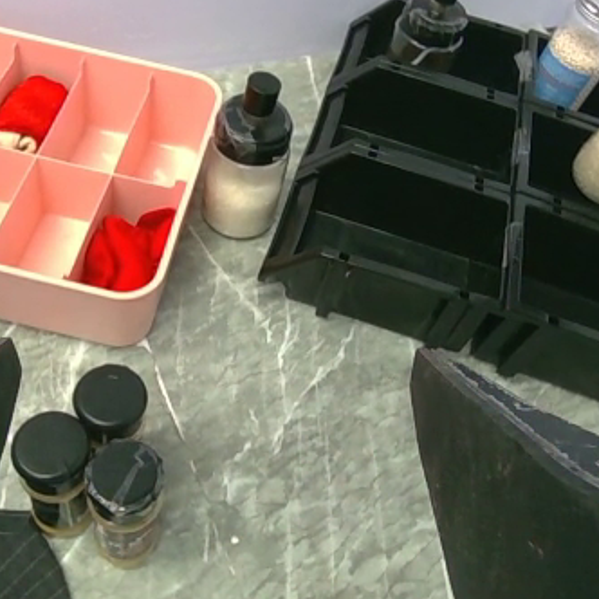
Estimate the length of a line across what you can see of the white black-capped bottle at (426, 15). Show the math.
Real size ≈ 5.8 cm
Edge pixels: (405, 9), (466, 27)
Apparent size = √((466 - 405)² + (27 - 9)²) = 64 px
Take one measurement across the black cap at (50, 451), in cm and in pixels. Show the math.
Real size ≈ 4.2 cm
Edge pixels: (50, 412), (50, 493)
Apparent size = 493 - 412 = 81 px
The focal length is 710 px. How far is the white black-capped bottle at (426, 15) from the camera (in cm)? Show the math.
Depth = focal length · real size / apparent size = 710 · 5.8 / 64 = 64.3 cm
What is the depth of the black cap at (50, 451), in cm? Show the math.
Depth = focal length · real size / apparent size = 710 · 4.2 / 81 = 36.8 cm
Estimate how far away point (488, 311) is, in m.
0.499
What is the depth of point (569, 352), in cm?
50.9
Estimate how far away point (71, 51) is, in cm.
59.0
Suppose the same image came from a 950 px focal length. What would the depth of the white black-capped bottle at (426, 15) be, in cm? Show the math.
Depth = focal length · real size / apparent size = 950 · 5.8 / 64 = 86.1 cm
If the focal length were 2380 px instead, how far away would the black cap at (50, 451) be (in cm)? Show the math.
Depth = focal length · real size / apparent size = 2380 · 4.2 / 81 = 123.4 cm
